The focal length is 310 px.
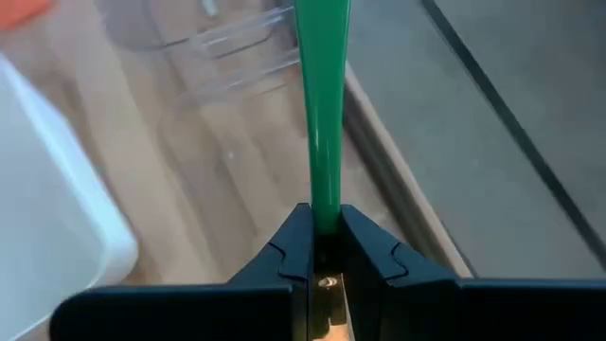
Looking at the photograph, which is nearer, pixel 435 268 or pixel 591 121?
pixel 435 268

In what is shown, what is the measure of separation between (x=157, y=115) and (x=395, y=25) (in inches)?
56.92

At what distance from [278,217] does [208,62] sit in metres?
0.181

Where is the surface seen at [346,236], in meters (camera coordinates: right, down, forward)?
(0.013, 0.019, 0.088)

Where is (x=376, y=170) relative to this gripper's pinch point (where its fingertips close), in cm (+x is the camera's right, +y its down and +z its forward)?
(6.3, -1.7, 19.8)

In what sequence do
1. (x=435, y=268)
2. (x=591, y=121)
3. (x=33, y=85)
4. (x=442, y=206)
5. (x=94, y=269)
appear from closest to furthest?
(x=435, y=268)
(x=94, y=269)
(x=33, y=85)
(x=442, y=206)
(x=591, y=121)

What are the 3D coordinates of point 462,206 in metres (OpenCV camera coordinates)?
(0.649, 0.157, 1.240)

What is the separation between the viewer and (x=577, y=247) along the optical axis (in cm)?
125.6

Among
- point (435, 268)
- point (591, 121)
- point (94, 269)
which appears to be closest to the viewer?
point (435, 268)

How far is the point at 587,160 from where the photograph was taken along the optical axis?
4.562 ft

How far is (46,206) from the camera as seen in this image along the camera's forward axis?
266 mm

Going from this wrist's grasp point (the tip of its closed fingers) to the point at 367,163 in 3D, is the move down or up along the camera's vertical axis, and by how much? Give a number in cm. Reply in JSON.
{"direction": "up", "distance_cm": 2.3}

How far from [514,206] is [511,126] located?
1.224 feet

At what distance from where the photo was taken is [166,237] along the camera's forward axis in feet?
0.896

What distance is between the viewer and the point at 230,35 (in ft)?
1.129

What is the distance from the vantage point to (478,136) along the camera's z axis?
1.349m

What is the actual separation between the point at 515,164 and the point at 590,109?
0.552 metres

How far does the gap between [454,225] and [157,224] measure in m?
1.204

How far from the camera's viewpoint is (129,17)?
333 mm

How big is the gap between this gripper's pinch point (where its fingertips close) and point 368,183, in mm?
211

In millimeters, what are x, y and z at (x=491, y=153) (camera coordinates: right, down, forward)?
(827, -62, 1334)

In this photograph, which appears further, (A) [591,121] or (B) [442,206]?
(A) [591,121]

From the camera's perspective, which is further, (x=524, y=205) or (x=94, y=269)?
(x=524, y=205)

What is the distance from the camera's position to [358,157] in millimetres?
316

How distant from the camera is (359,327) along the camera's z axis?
82mm

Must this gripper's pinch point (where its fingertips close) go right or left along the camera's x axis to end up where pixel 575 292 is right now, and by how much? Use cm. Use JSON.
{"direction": "right", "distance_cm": 2.1}

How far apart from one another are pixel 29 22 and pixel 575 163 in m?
1.857
